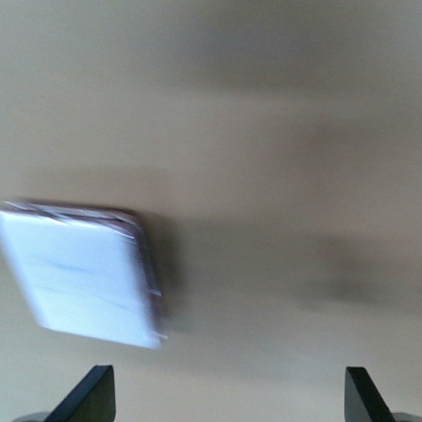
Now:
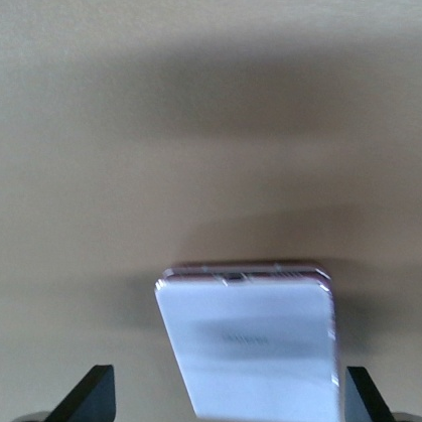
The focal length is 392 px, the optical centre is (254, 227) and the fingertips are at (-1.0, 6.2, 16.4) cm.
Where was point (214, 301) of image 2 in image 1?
[39, 234]
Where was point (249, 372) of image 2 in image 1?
[79, 296]
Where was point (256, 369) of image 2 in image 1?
[84, 294]
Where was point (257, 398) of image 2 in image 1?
[90, 319]
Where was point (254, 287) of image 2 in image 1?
[71, 227]
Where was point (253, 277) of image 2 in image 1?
[69, 218]
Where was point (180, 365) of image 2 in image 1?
[20, 283]
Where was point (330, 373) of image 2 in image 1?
[139, 303]
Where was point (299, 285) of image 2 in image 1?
[106, 228]
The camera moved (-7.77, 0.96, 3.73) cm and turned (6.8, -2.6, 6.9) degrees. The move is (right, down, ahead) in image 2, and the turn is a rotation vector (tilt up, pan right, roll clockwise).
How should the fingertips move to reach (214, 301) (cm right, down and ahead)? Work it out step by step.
Same point in image 1: (39, 234)
Lens distortion: small
With the camera's turn undone = (39, 234) rotated by (-6.8, 2.6, -6.9) degrees = (64, 305)
Parallax in x = 64 - 214 = -150 px
Pixels from centre = 64 - 254 = -190 px
Depth = (focal length · move right - pixels from centre · move ahead) / parallax = (392 · (-7.77) - (-190) · 3.73) / (-150) = (-3045.84 - (-708.7)) / (-150) = -2337.14 / (-150) = 15.6 cm
Right of the camera = (x - centre x) · depth / focal length = (214 - 254) · 15.6 / 392 = -1.6 cm
Down from the camera = (y - centre y) · depth / focal length = (301 - 227) · 15.6 / 392 = 2.9 cm
From the fingertips = (right, down, depth) - fingertips = (-1.6, 2.9, 15.6) - (-1.0, 6.2, 16.4) = (-0.6, -3.3, -0.8) cm
Would the fingertips close on that exact spot? no
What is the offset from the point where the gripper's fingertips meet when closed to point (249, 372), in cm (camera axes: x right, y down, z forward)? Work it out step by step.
Same point in image 1: (79, 296)
Lens distortion: small
With the camera's turn undone = (79, 296) rotated by (-6.8, 2.6, -6.9) degrees = (107, 363)
Parallax in x = 107 - 249 = -142 px
Pixels from centre = 107 - 254 = -147 px
Depth = (focal length · move right - pixels from centre · move ahead) / parallax = (392 · (-7.77) - (-147) · 3.73) / (-142) = (-3045.84 - (-548.31)) / (-142) = -2497.53 / (-142) = 17.6 cm
Right of the camera = (x - centre x) · depth / focal length = (249 - 254) · 17.6 / 392 = -0.2 cm
Down from the camera = (y - centre y) · depth / focal length = (372 - 227) · 17.6 / 392 = 6.5 cm
From the fingertips = (right, down, depth) - fingertips = (-0.2, 6.5, 17.6) - (-1.0, 6.2, 16.4) = (0.8, 0.3, 1.2) cm
Would the fingertips close on that exact spot? maybe
